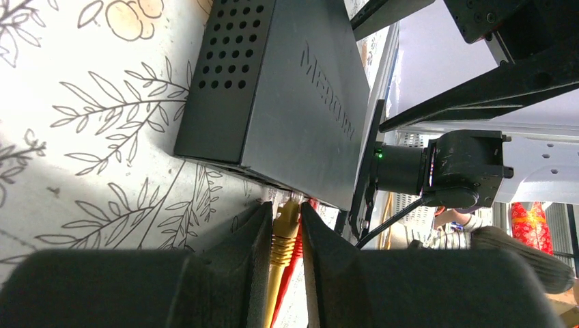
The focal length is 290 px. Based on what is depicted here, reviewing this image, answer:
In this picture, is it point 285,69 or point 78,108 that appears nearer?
point 78,108

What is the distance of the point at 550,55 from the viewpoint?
0.12 metres

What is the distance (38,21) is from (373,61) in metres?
0.37

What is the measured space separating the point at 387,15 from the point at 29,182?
19.1 centimetres

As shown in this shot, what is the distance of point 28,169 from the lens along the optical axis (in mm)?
57

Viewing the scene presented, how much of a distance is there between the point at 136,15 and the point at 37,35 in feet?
0.08

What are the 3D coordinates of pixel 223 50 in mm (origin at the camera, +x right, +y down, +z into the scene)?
(-21, -36, 91)

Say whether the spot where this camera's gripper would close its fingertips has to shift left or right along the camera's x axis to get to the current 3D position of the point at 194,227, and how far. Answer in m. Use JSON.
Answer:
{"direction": "left", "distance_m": 0.032}

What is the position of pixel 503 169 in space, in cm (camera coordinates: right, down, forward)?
(22.2, 0.3, 30.3)

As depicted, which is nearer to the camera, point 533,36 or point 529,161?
point 533,36

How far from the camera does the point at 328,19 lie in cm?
13.0

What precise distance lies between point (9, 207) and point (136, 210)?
0.03 m

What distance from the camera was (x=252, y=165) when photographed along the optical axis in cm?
8.7

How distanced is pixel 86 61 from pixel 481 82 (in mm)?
160

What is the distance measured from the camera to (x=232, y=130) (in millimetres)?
84

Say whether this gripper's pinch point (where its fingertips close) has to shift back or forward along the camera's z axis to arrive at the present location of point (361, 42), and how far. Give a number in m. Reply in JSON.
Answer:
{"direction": "forward", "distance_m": 0.150}

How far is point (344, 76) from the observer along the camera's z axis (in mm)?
163

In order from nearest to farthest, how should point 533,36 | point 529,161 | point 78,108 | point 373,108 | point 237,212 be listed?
point 78,108 < point 237,212 < point 533,36 < point 529,161 < point 373,108

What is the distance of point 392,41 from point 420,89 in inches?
7.92

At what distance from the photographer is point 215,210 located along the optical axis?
0.11m

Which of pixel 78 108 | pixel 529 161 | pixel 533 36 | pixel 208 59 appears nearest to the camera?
pixel 78 108

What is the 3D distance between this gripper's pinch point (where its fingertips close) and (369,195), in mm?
255

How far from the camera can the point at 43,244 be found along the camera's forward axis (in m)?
0.06

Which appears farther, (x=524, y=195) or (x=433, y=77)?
(x=433, y=77)

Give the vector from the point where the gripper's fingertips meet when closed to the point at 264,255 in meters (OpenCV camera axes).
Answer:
(-0.008, 0.014, -0.041)

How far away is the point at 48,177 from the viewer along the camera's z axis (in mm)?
61

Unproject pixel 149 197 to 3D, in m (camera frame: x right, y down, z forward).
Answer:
(-0.041, 0.009, 0.085)
